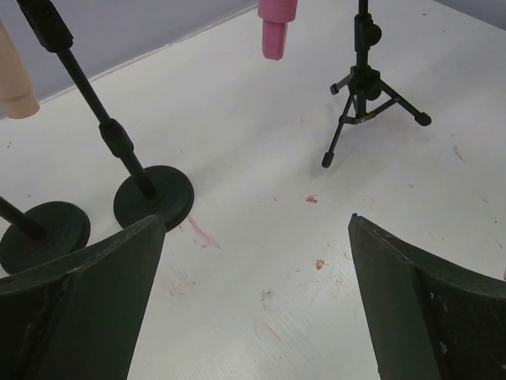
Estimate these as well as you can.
What is the current distance between the fingertips and the pink microphone located at column 278, row 5? Answer: 0.194 m
Would the gripper have to move left or right to meet the tripod stand located at column 365, row 84? Answer: right
Suppose you drive the end effector forward by 0.2 m. Would you still come up short of the peach microphone located at column 19, row 103? Reply YES or NO. Answer: NO
what's the forward distance to the tripod stand located at column 365, row 84 from the fingertips along the approach axis Answer: 0.275 m
left or right to line up w/ the peach microphone located at column 19, row 103? Answer: left
